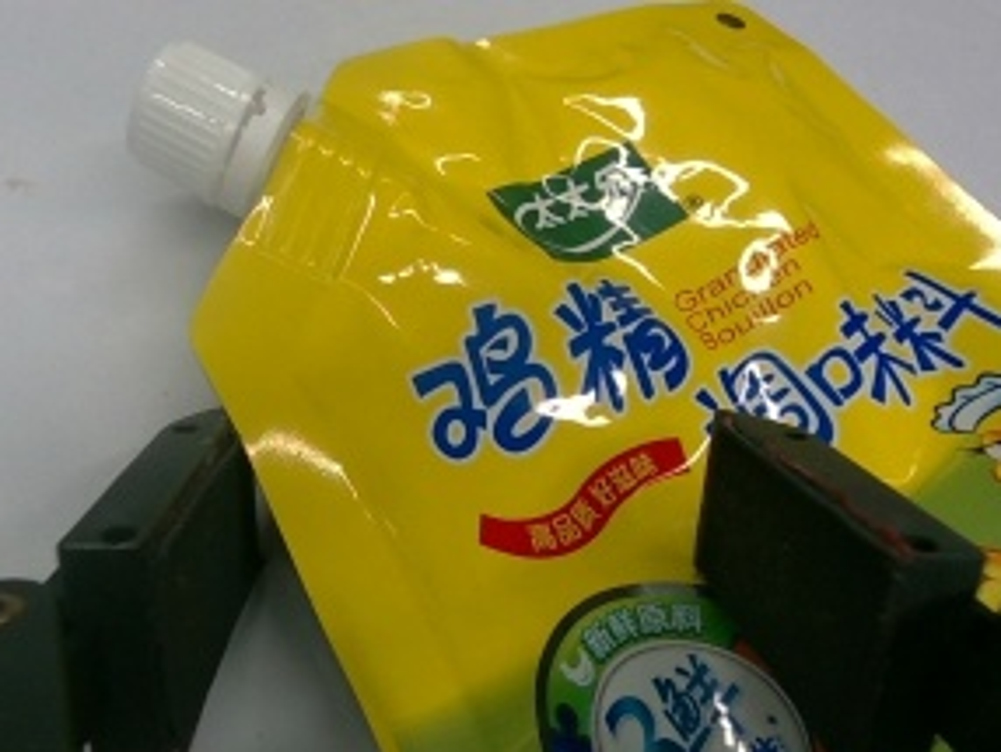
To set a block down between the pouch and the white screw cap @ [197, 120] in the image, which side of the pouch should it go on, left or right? left
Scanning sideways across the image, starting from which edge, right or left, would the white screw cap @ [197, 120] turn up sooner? left
